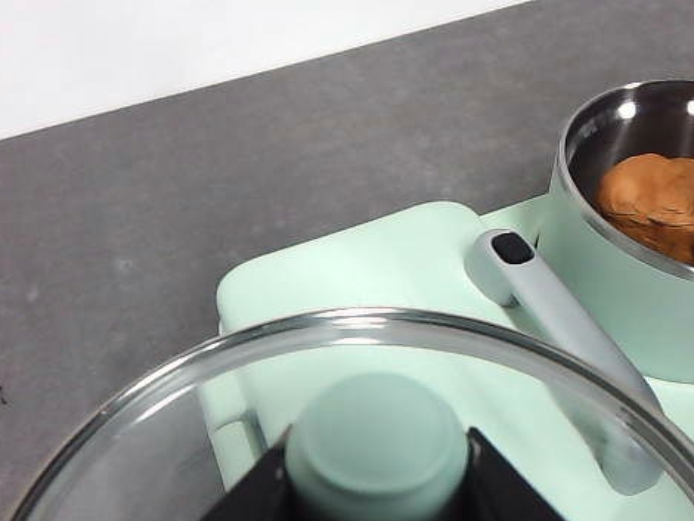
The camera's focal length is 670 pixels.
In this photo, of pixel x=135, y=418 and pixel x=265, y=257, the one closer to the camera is pixel x=135, y=418.
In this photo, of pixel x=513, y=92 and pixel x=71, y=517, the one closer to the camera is pixel x=71, y=517.
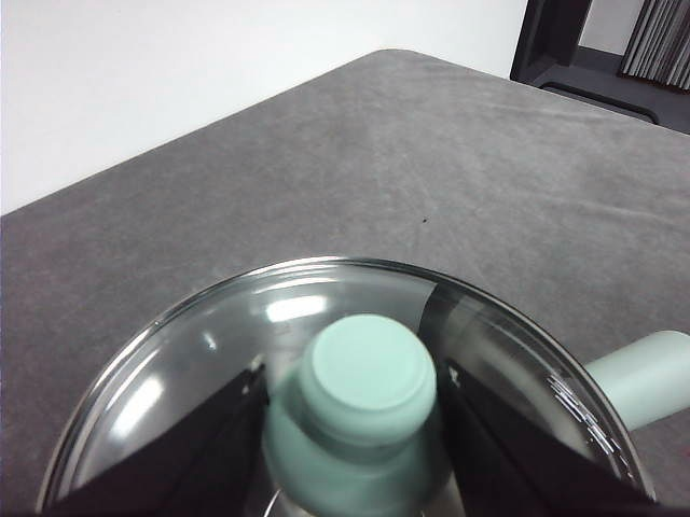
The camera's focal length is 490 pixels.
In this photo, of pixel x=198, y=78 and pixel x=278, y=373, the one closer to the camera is pixel x=278, y=373.
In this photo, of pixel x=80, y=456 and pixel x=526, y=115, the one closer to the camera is pixel x=80, y=456.
